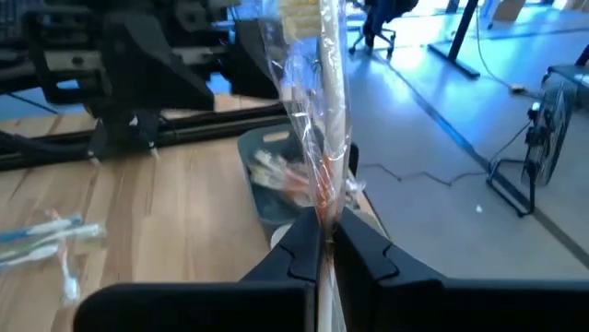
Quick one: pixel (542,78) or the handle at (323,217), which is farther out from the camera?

pixel (542,78)

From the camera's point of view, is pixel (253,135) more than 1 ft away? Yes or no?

yes

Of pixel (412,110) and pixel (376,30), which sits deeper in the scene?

pixel (376,30)

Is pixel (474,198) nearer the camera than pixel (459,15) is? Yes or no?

yes

